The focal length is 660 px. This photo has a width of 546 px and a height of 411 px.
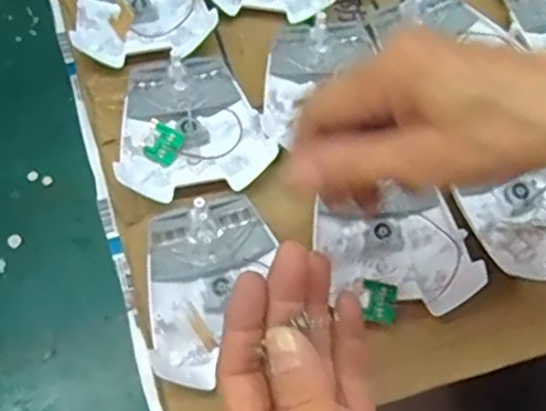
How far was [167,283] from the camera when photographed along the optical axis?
40.1 centimetres

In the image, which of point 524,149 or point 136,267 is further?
point 136,267

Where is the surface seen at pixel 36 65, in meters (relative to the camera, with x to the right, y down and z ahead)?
(-0.176, -0.104, 0.480)

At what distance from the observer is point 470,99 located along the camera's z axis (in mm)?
265

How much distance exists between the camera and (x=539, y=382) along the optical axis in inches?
23.79

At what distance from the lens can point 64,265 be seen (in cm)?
42.1

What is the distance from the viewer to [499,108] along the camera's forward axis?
0.867ft

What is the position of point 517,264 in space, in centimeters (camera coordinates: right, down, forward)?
(15.1, 3.7, 42.2)

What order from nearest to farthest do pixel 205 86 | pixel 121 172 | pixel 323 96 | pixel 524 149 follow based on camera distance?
pixel 524 149 → pixel 323 96 → pixel 121 172 → pixel 205 86

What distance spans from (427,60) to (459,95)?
0.019 meters

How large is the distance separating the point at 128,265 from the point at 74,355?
64 mm

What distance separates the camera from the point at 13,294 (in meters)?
0.410

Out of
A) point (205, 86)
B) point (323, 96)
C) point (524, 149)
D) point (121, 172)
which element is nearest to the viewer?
point (524, 149)

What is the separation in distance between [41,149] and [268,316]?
23.5 cm

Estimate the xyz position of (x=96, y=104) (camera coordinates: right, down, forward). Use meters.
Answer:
(-0.125, -0.071, 0.460)

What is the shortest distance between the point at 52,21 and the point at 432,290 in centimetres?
33.9

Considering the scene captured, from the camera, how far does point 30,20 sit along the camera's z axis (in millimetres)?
496

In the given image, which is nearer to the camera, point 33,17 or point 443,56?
point 443,56

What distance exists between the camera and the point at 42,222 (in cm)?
43.2

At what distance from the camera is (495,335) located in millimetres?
412

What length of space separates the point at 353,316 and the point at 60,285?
0.635ft

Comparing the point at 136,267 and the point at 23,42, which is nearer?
the point at 136,267

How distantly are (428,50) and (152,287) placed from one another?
21.6cm
